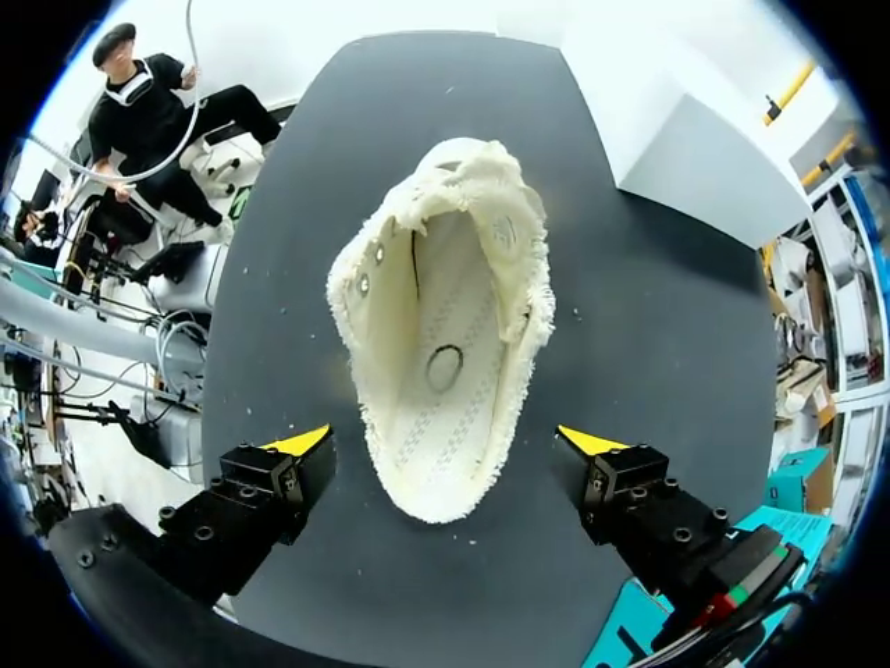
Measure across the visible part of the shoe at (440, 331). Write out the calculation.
Actual size: about 8.5 cm
Edges: (342, 341), (553, 320)
Apparent size = sqrt((553 - 342)^2 + (341 - 320)^2) = 212 px
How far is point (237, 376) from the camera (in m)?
0.198
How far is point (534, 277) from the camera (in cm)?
10.6
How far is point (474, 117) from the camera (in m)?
0.255
